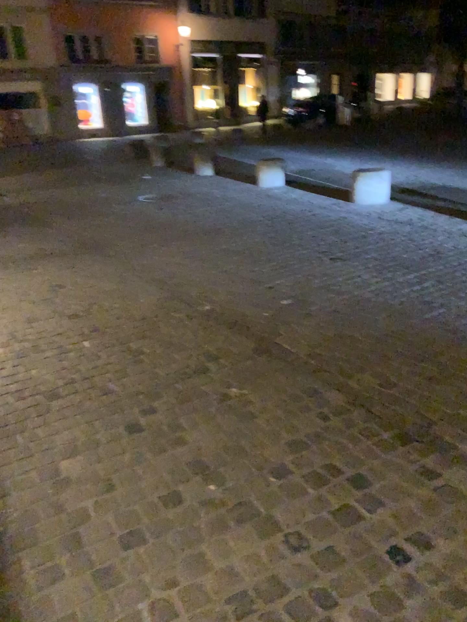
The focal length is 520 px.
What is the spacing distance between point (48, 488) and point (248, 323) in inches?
69.9

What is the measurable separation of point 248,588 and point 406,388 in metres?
1.41

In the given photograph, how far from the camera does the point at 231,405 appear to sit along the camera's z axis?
255 cm

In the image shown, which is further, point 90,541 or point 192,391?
point 192,391

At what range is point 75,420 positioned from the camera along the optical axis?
246 centimetres

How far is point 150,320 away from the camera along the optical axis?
11.8ft

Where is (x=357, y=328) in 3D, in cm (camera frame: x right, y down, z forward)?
(80, 15, 328)

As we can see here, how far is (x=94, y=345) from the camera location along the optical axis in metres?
3.24

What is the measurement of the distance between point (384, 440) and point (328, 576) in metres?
0.77

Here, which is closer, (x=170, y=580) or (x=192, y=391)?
(x=170, y=580)

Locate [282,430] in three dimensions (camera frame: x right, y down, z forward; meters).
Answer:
(0.23, 0.57, 2.35)

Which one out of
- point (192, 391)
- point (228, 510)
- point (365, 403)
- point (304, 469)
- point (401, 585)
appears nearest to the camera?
point (401, 585)

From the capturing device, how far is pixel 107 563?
168 centimetres

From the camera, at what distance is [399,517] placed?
1.83 meters

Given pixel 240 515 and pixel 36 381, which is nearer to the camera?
pixel 240 515

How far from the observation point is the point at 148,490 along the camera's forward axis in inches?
78.7

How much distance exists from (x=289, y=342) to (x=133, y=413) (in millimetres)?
1101

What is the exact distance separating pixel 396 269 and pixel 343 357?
1595 mm

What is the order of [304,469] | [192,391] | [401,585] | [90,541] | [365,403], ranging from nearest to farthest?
[401,585] < [90,541] < [304,469] < [365,403] < [192,391]

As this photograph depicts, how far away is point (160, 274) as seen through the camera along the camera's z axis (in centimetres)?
452

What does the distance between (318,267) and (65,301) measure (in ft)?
6.90

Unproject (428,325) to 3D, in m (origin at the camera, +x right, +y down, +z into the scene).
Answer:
(1.23, 0.13, 3.24)

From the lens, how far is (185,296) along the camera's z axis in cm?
400
